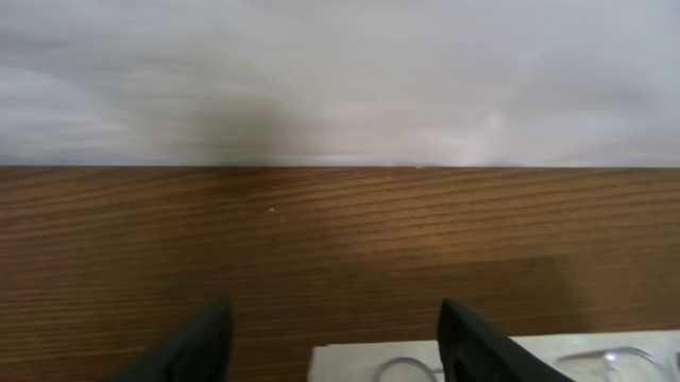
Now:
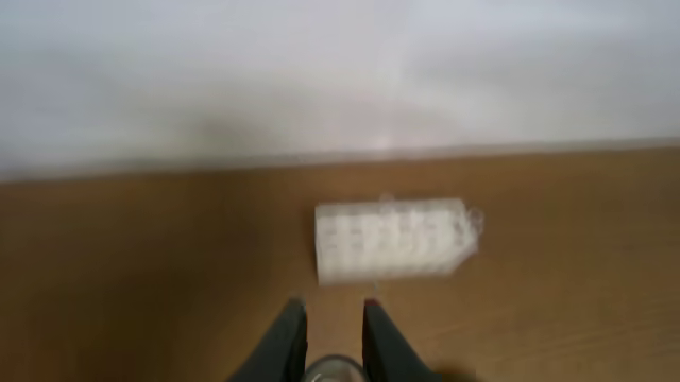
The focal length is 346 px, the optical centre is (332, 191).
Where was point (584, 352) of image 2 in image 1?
out of view
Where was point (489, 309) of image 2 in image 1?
out of view
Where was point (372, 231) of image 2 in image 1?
out of view
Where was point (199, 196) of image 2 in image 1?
[80, 279]
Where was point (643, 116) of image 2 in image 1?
out of view
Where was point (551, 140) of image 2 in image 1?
out of view
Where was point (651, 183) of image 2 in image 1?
out of view
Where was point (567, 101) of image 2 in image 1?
out of view
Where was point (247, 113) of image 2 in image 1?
[197, 95]
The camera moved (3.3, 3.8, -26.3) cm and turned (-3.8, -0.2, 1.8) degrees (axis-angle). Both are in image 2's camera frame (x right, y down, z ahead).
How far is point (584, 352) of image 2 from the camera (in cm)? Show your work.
Same point in image 1: out of view, so can't triangulate
Depth: about 40.7 cm
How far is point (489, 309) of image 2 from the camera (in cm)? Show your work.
Same point in image 1: out of view, so can't triangulate
Depth: about 42.5 cm
